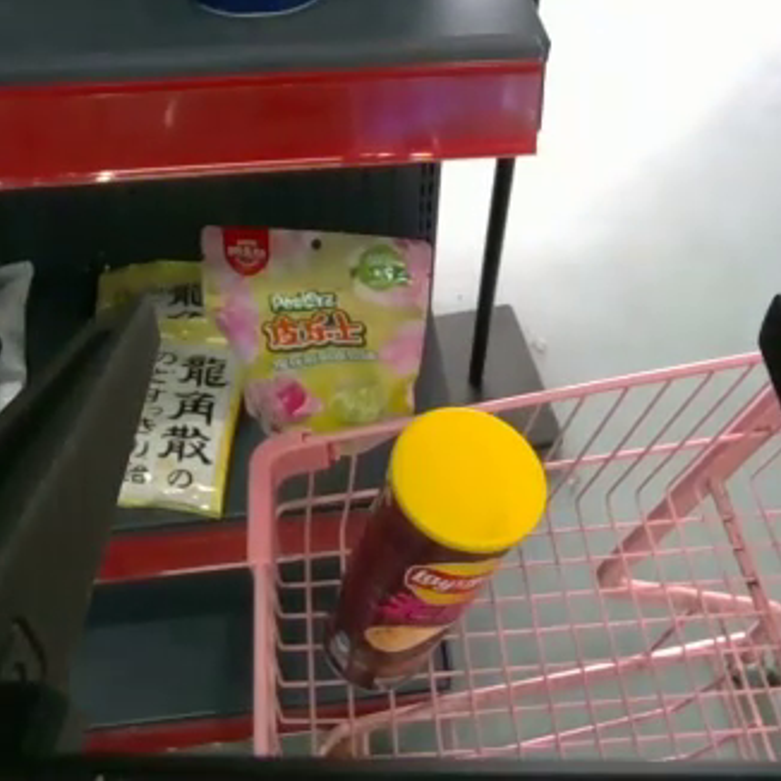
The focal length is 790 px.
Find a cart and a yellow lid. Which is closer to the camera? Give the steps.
Cart: at (671, 671), depth: about 102.2 cm
Yellow lid: at (463, 470), depth: about 32.9 cm
Comparison: 32.9 < 102.2
Closer to the camera: yellow lid
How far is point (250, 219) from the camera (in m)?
0.759
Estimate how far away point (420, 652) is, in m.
0.427
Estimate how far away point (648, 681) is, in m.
1.015
